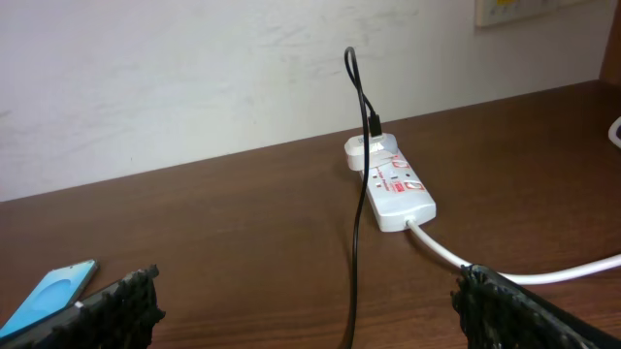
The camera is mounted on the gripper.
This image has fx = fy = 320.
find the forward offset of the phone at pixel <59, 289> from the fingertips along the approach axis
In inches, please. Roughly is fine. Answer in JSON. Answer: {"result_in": 8}
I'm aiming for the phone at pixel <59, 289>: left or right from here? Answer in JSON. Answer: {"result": "left"}
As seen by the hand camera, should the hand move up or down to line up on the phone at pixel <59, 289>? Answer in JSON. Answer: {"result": "down"}
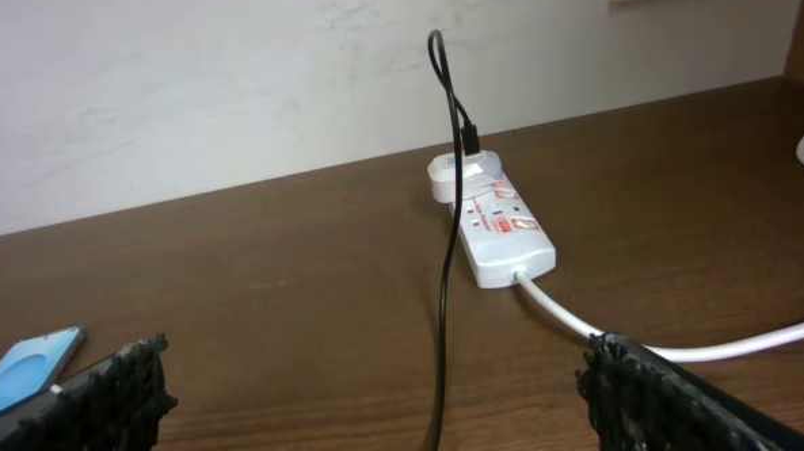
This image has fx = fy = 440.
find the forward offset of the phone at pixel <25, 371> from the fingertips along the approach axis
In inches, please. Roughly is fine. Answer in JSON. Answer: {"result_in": 8}
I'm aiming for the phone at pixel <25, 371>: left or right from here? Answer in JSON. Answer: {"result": "left"}
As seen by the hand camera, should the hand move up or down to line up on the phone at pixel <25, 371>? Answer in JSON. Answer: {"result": "down"}
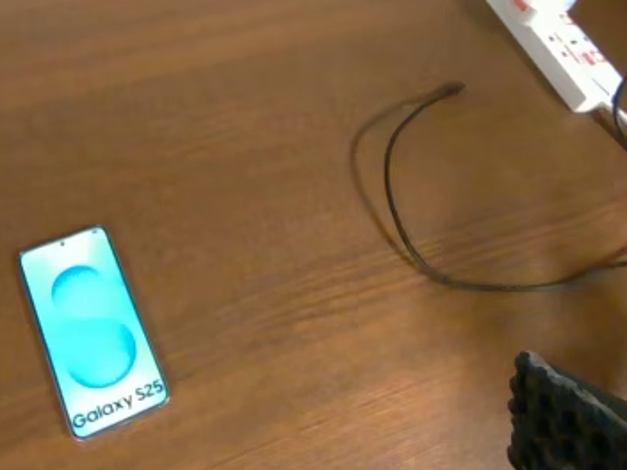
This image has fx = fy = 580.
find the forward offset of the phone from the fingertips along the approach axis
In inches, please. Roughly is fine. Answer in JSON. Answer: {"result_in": 10}
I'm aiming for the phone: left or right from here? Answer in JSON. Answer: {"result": "left"}
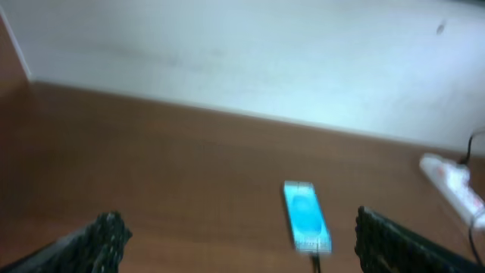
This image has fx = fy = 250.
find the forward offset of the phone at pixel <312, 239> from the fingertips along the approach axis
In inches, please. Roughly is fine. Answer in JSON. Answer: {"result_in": 9}
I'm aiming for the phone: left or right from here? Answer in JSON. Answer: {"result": "right"}
